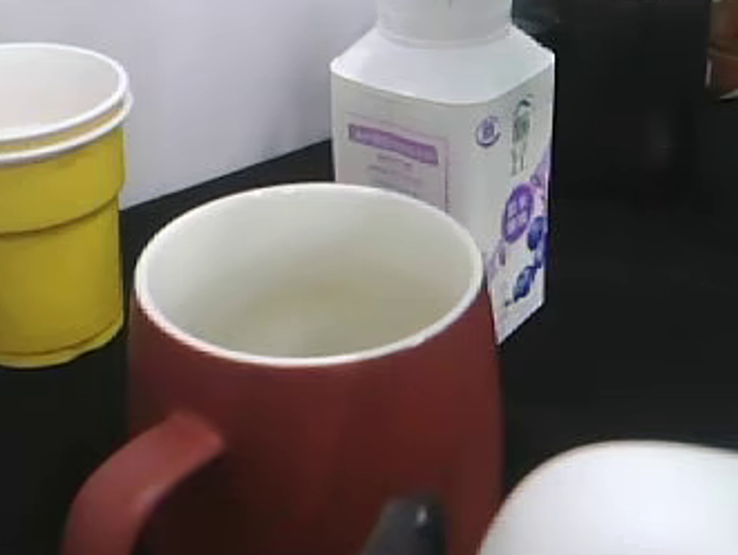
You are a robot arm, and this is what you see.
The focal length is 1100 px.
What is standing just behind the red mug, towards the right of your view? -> A white bottle with purple markings
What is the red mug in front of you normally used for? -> It is used for holding drinks such as coffee or tea.
How far does pixel (636, 97) lie from the point of view of this shot? -> 422 mm
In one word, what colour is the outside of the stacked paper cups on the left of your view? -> Yellow
Compare the depth of the spot @ (613, 43) and the yellow paper cup @ (16, 200); which is closer to the camera? -> The yellow paper cup
Need to know if pixel (7, 522) is further from the camera than pixel (394, 495). -> Yep
closest to cam between pixel (171, 142) and pixel (88, 99)? -> Pixel (88, 99)
